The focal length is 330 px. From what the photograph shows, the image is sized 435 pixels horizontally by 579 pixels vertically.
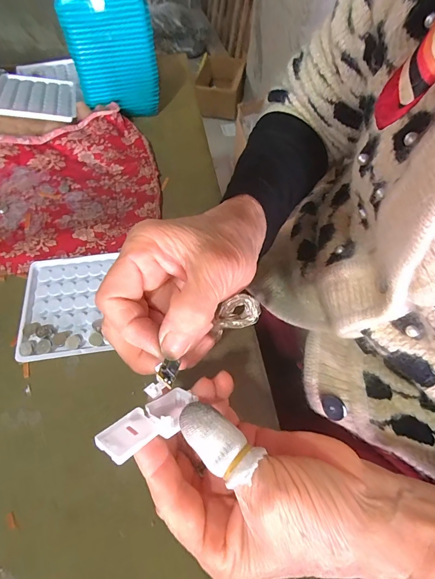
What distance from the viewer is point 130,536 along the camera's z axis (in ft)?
0.74

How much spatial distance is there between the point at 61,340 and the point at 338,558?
225 mm

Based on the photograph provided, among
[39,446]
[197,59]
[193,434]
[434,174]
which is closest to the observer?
[434,174]

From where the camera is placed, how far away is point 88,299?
0.29 m

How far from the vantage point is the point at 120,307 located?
0.570 feet

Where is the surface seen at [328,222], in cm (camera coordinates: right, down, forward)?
(9.6, -6.1, 29.3)

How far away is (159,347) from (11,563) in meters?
0.17

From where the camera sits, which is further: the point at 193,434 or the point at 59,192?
the point at 59,192

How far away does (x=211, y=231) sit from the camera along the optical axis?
0.621ft

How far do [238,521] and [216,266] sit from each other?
125mm

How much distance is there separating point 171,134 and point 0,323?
296 mm

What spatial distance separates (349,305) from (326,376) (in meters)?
0.09

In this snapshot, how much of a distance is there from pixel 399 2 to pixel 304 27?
1.01m

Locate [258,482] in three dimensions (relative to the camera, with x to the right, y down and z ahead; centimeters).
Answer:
(1.8, 8.7, 16.0)

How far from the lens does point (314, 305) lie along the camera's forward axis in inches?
12.43

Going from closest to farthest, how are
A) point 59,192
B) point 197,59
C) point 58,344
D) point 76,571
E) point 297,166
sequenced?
1. point 76,571
2. point 58,344
3. point 297,166
4. point 59,192
5. point 197,59

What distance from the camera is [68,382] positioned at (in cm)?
26.0

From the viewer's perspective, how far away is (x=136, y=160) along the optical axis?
377 millimetres

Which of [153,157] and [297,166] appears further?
[153,157]

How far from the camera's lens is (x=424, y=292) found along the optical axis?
187 millimetres

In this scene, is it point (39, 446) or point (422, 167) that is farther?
point (39, 446)

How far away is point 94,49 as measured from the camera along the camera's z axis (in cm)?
35.4

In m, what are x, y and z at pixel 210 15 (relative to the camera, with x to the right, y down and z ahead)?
(-0.041, -1.485, 1.688)
